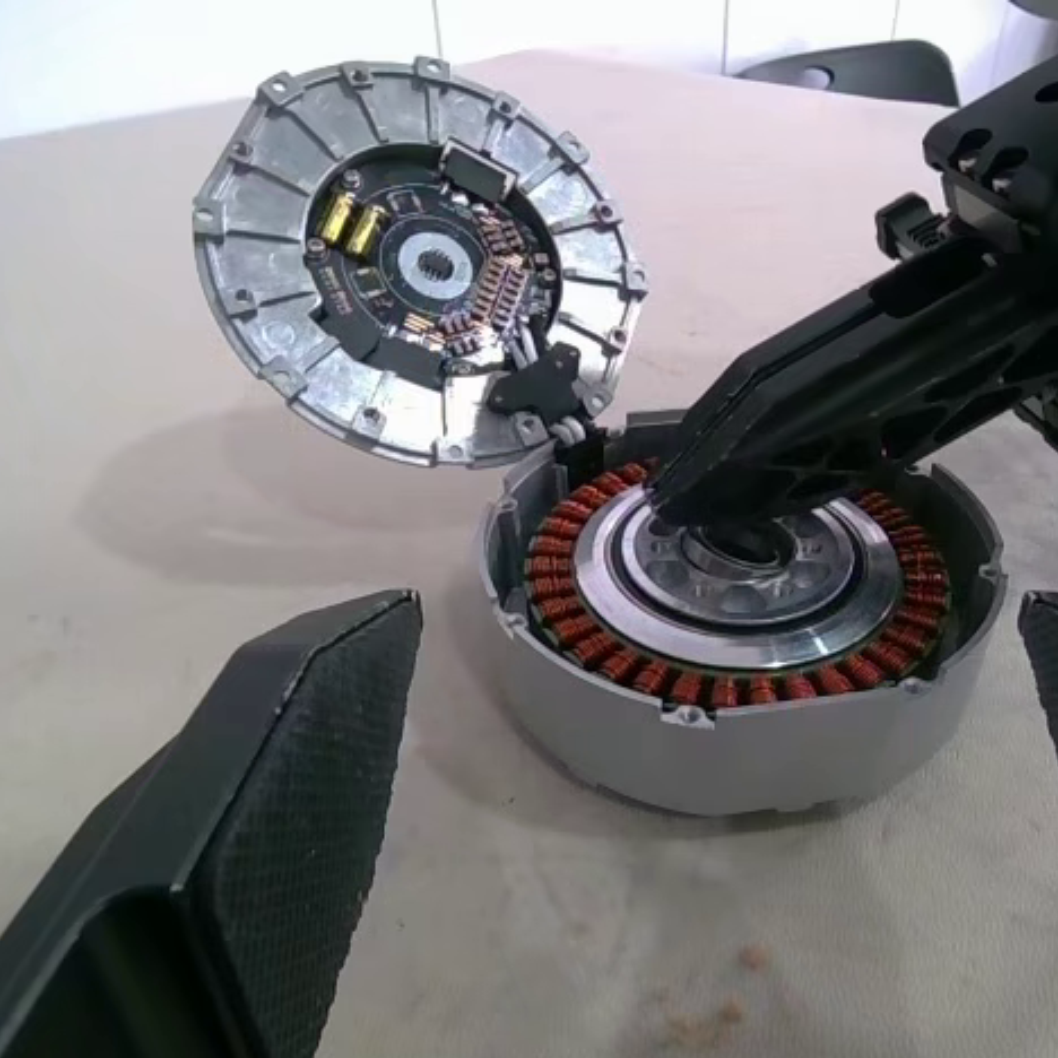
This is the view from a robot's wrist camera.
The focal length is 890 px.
[request] Looking at this photo, what's the depth of the lid @ 412,254?
[reply] 7.4 inches
[request] Do you know how wide the lid @ 412,254 is?
[reply] 3.5 inches
